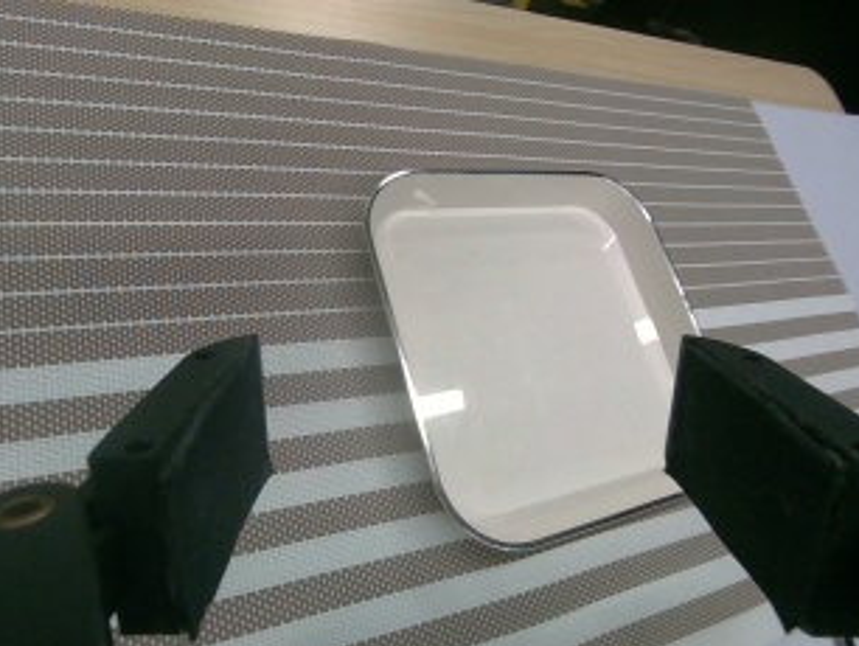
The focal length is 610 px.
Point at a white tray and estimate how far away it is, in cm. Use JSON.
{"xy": [540, 315], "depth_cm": 26.9}
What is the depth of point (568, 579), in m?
0.227
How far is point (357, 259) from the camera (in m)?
0.245
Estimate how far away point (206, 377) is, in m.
0.083
